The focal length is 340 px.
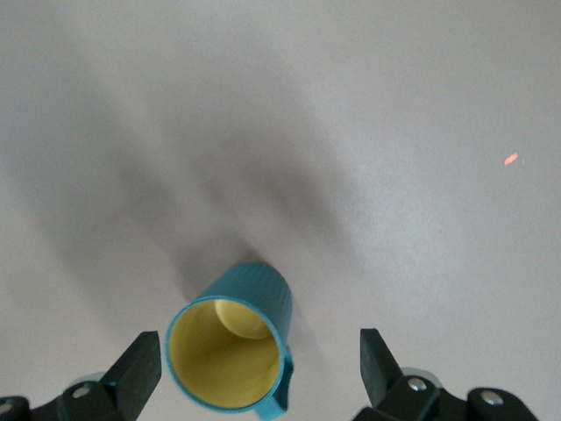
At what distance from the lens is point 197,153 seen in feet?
0.996

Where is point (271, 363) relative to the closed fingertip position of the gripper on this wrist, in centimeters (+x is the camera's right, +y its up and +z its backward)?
(0.2, -5.5, -9.2)

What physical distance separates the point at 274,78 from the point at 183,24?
9.4cm

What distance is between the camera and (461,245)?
0.919 ft

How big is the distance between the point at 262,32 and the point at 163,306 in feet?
0.865

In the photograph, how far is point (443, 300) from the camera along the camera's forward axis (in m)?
0.287

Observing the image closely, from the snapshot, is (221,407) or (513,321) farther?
(513,321)

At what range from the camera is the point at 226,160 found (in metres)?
0.301

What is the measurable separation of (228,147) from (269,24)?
0.109 meters

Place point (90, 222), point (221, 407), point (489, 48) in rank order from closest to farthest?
point (221, 407) < point (489, 48) < point (90, 222)

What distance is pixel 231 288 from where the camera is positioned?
0.775 feet

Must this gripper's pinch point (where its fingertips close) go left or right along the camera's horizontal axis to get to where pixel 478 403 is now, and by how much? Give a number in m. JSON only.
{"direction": "right", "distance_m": 0.065}

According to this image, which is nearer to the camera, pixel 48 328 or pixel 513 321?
pixel 513 321

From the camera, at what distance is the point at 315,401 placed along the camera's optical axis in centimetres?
31.3

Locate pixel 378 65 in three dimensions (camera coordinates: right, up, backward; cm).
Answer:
(7.8, 11.9, -27.5)

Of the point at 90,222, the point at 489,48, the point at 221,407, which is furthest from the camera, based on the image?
the point at 90,222

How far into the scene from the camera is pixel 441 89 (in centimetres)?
27.0

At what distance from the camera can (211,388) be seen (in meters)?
0.245

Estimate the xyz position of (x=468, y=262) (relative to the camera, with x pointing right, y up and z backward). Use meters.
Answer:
(0.155, -0.042, -0.281)

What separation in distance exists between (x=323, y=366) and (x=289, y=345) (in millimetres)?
36

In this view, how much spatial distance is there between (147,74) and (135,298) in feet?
0.687

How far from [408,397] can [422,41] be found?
0.267 m

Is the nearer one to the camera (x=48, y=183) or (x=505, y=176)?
(x=505, y=176)

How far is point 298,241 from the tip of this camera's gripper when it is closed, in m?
0.142

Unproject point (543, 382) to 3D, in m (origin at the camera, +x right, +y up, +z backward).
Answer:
(0.219, -0.143, -0.282)

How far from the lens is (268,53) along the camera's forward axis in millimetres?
286

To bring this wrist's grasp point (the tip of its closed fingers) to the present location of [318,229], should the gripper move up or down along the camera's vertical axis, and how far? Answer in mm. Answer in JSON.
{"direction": "up", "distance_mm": 45}
